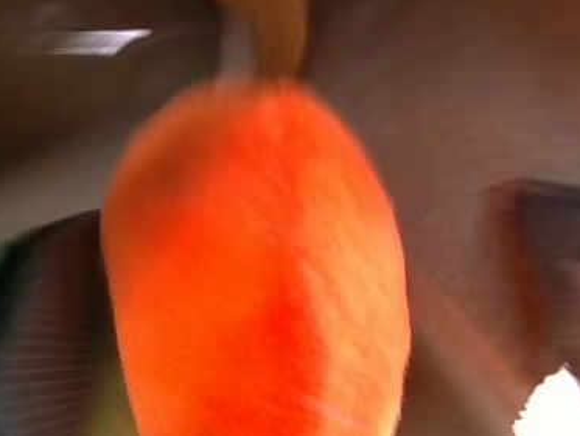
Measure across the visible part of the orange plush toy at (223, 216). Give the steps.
Real size ≈ 4.2 cm
Edge pixels: (103, 236), (382, 190)
Size in pixels = √((382 - 103)² + (236 - 190)²) = 283 px
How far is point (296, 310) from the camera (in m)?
0.08
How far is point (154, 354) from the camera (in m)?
0.08
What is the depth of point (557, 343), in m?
0.09
